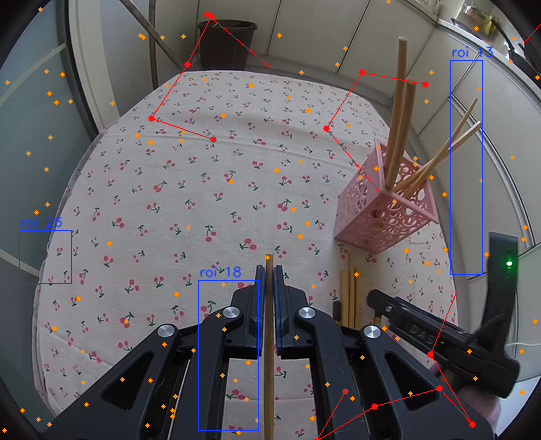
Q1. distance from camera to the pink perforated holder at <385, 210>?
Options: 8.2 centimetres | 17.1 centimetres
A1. 17.1 centimetres

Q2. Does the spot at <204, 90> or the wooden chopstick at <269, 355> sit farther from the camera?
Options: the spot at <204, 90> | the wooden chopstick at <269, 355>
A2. the spot at <204, 90>

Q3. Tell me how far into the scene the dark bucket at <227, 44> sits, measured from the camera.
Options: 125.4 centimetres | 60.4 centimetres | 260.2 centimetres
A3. 60.4 centimetres

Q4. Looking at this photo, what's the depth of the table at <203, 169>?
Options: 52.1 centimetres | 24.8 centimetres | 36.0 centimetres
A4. 24.8 centimetres

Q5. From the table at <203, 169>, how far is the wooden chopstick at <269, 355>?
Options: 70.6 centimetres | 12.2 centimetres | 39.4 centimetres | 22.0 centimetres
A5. 22.0 centimetres

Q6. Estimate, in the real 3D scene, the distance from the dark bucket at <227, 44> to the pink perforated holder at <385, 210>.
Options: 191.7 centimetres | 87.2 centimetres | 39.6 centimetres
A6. 87.2 centimetres

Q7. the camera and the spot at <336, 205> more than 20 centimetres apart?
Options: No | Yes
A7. Yes

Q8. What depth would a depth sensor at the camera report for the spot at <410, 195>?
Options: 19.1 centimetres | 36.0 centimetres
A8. 19.1 centimetres

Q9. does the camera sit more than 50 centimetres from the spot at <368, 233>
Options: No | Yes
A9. No

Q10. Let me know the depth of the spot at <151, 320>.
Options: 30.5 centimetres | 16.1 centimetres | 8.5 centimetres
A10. 16.1 centimetres

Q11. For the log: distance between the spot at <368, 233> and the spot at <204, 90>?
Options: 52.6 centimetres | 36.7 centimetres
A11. 36.7 centimetres

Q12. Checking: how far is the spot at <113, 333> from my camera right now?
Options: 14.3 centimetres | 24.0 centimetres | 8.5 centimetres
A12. 14.3 centimetres

